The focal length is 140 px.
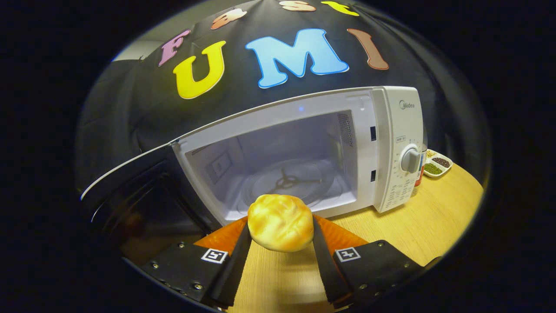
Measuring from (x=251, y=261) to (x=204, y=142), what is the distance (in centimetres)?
23.5

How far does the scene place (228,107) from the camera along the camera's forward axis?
48.8 centimetres

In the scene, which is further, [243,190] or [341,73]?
[341,73]

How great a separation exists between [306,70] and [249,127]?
0.42 meters

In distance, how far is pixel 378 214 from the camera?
214 mm

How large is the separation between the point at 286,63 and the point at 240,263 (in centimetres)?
59.0

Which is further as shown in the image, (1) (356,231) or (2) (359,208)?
(2) (359,208)

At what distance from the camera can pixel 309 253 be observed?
183mm

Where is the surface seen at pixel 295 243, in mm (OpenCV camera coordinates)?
(11, 76, 98)

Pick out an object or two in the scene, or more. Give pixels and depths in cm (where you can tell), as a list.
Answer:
- door (130, 182)
- white microwave (391, 148): 15.0 cm
- light wooden table (416, 226)

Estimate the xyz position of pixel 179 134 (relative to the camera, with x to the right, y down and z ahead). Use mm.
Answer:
(-485, -152, 534)

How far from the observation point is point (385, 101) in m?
0.13

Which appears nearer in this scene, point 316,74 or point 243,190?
point 243,190

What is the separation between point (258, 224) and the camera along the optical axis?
0.363ft

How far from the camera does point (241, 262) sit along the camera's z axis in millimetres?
76

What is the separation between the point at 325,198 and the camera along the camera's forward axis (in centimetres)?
24.6

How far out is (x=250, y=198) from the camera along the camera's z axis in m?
0.28

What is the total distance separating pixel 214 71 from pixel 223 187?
537 millimetres
